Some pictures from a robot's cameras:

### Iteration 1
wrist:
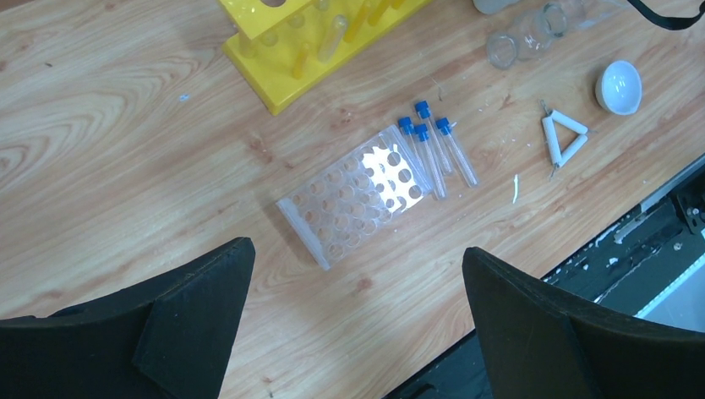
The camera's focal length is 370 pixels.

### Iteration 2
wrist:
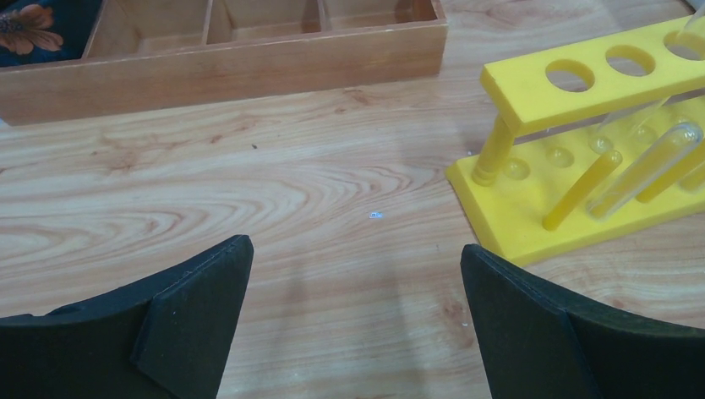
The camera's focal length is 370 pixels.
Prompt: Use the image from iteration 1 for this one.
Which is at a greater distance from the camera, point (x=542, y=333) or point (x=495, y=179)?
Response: point (x=495, y=179)

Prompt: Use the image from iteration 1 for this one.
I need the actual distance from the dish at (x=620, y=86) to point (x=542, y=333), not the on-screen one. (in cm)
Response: approximately 48.4 centimeters

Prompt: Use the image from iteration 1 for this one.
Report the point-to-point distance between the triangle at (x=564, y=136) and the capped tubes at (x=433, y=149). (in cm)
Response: approximately 18.0 centimeters

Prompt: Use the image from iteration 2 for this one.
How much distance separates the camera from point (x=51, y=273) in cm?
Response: approximately 22.9 centimeters

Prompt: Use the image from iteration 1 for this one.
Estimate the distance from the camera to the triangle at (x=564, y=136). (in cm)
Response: approximately 43.7 centimeters

